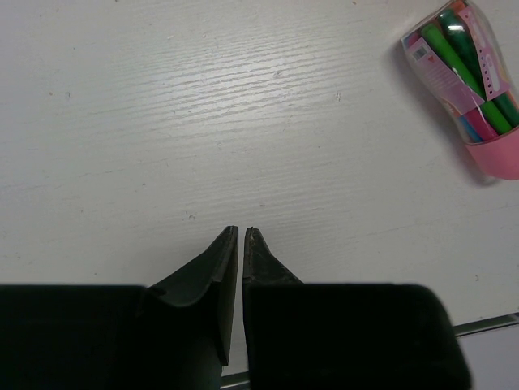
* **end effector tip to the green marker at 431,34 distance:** 178 millimetres
